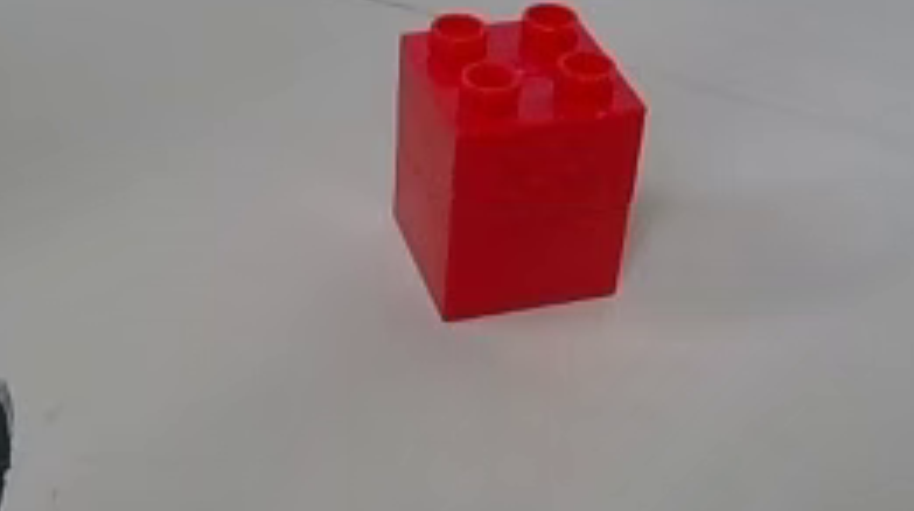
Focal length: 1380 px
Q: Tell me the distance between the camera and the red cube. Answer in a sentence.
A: Relative to the camera, the red cube sits at a depth of 7.6 in.
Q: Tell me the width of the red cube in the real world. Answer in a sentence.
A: The red cube is approximately 1.5 in in width.
